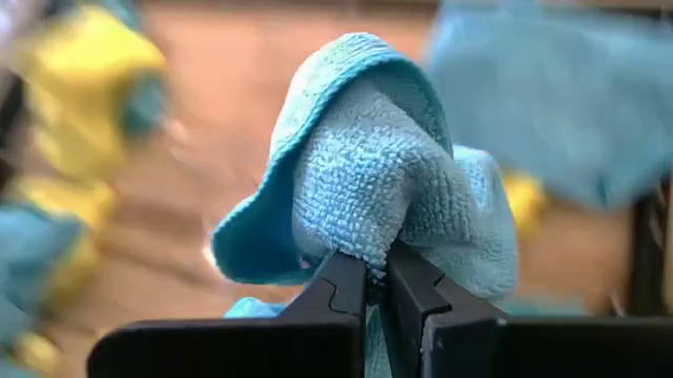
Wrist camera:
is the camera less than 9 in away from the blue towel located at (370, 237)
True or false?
True.
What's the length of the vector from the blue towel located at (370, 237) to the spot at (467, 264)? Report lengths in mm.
51
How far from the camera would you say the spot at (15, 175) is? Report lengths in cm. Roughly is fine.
54
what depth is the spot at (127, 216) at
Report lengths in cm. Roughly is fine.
48
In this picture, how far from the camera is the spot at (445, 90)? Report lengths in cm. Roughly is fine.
33
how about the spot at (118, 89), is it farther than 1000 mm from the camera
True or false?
False.
